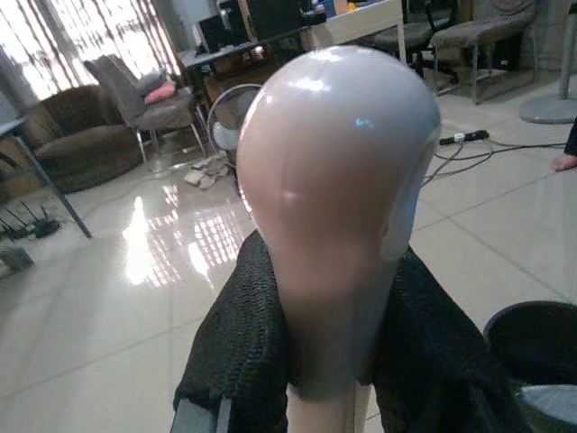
Which sits further from the lens, the spot at column 315, row 420 or the spot at column 314, row 131?
The spot at column 315, row 420
How far off is the rounded pale knob at column 333, row 198 from whoever took this picture (centimetres)?
About 6.8 centimeters
Judging by depth only, is the spot at column 310, row 416 nearer to the viewer than the spot at column 263, row 304?
Nope
What distance separates the spot at column 315, row 409 from the camera (centimetres)?
About 8.2 centimeters
Guess how far the spot at column 299, row 324 is from the lens. I need it in centimetres.
About 6.4 centimeters
